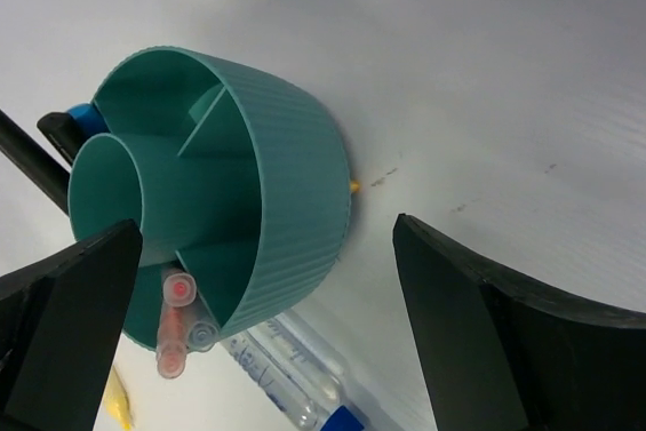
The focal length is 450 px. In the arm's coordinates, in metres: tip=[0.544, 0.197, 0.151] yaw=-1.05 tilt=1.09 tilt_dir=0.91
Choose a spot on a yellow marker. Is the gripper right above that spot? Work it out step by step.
Yellow marker: at (116, 402)
Spot straight below the gripper: (403, 215)
Offset right in the image ≈ -0.265 m
Offset up in the image ≈ -0.162 m
Image right, in the arm's axes = (cos(yaw), sin(yaw)) = (cos(-1.05), sin(-1.05)) = (0.498, -0.867)
Image up, in the arm's axes = (-sin(yaw), cos(yaw)) = (0.867, 0.498)
Move = offset right · image right + offset up · image up = -0.265 · (0.498, -0.867) + (-0.162) · (0.867, 0.498) = (-0.272, 0.149) m
New position = tip + move = (0.544, 0.197) + (-0.272, 0.149) = (0.272, 0.346) m
Length of the move = √((-0.272)² + 0.149²) = 0.310 m
Lined up (within 0.02 m)? 0.310 ≥ 0.02, so no
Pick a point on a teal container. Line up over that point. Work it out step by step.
Teal container: at (250, 214)
Spot straight below the gripper: (403, 215)
Offset right in the image ≈ -0.060 m
Offset up in the image ≈ 0.002 m
Image right, in the arm's axes = (cos(yaw), sin(yaw)) = (cos(-1.05), sin(-1.05)) = (0.498, -0.867)
Image up, in the arm's axes = (-sin(yaw), cos(yaw)) = (0.867, 0.498)
Move = offset right · image right + offset up · image up = -0.060 · (0.498, -0.867) + 0.002 · (0.867, 0.498) = (-0.028, 0.053) m
New position = tip + move = (0.544, 0.197) + (-0.028, 0.053) = (0.516, 0.250) m
Length of the move = √((-0.028)² + 0.053²) = 0.060 m
Lined up before moving (within 0.02 m)? 0.060 ≥ 0.02, so no
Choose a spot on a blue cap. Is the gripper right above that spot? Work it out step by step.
Blue cap: at (86, 114)
Spot straight below the gripper: (403, 215)
Offset right in the image ≈ -0.122 m
Offset up in the image ≈ 0.054 m
Image right, in the arm's axes = (cos(yaw), sin(yaw)) = (cos(-1.05), sin(-1.05)) = (0.498, -0.867)
Image up, in the arm's axes = (-sin(yaw), cos(yaw)) = (0.867, 0.498)
Move = offset right · image right + offset up · image up = -0.122 · (0.498, -0.867) + 0.054 · (0.867, 0.498) = (-0.014, 0.133) m
New position = tip + move = (0.544, 0.197) + (-0.014, 0.133) = (0.530, 0.330) m
Length of the move = √((-0.014)² + 0.133²) = 0.134 m
Lined up (within 0.02 m)? 0.134 ≥ 0.02, so no
